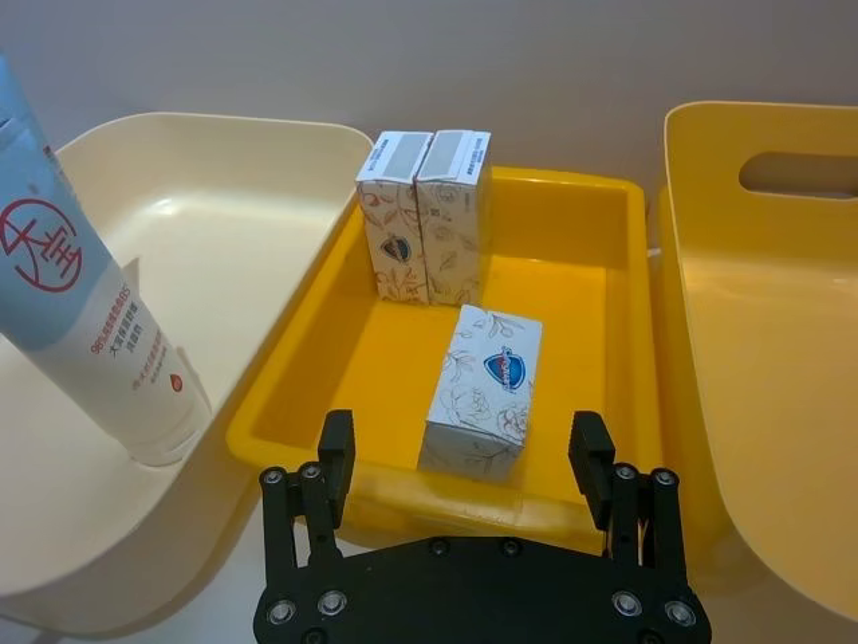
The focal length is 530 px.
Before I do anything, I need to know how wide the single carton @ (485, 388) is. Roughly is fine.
about 4 centimeters
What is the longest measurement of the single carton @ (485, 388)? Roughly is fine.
about 7 centimeters
